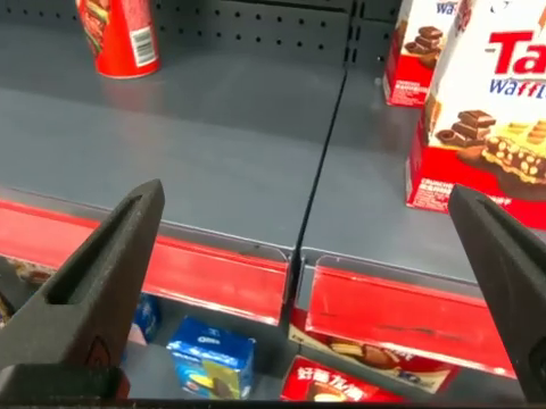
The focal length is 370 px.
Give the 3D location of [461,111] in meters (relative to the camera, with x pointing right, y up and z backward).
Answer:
(0.104, 0.051, -0.202)

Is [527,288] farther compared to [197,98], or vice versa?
[197,98]

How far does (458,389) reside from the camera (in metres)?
0.484

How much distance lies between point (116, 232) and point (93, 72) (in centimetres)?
36.2

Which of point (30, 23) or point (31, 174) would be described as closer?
point (31, 174)

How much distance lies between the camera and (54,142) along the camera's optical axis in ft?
0.964

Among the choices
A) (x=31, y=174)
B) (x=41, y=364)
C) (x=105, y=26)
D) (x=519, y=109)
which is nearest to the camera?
(x=41, y=364)

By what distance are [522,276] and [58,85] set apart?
411 mm

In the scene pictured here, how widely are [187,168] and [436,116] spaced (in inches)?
6.79

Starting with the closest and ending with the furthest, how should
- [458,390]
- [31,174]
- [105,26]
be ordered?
[31,174] → [105,26] → [458,390]

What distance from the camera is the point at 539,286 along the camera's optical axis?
7.9 centimetres

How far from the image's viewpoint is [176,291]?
0.244 meters

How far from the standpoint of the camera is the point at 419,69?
0.337 metres

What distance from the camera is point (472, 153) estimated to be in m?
0.215

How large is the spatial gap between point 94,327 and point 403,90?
13.81 inches

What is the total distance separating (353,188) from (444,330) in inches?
4.31

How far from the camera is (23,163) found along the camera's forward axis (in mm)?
273

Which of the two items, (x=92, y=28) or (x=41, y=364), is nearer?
(x=41, y=364)

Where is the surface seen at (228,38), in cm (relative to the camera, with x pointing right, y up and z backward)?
(-5.4, 20.3, -45.4)

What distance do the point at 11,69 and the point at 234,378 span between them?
423mm

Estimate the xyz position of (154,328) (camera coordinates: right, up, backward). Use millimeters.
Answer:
(-181, -191, -573)

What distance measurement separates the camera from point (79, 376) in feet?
0.206

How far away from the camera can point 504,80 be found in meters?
0.184
